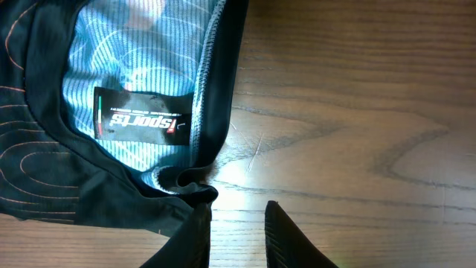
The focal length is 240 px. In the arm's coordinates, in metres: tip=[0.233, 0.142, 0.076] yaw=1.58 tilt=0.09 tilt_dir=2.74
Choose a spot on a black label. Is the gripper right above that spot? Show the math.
Black label: at (147, 117)
Spot straight below the gripper: (232, 138)
Offset right in the picture ≈ -0.049 m
Offset up in the picture ≈ 0.026 m
Picture right, in the arm's axes = (cos(yaw), sin(yaw)) = (cos(1.58), sin(1.58)) = (-0.009, 1.000)
Picture up, in the arm's axes = (-sin(yaw), cos(yaw)) = (-1.000, -0.009)
Move = offset right · picture right + offset up · picture up = -0.049 · (-0.009, 1.000) + 0.026 · (-1.000, -0.009) = (-0.026, -0.049) m
New position = tip + move = (0.233, 0.142) + (-0.026, -0.049) = (0.207, 0.093) m
Distance to move = √((-0.026)² + (-0.049)²) = 0.055 m
Lined up (within 0.02 m)? 0.055 ≥ 0.02, so no
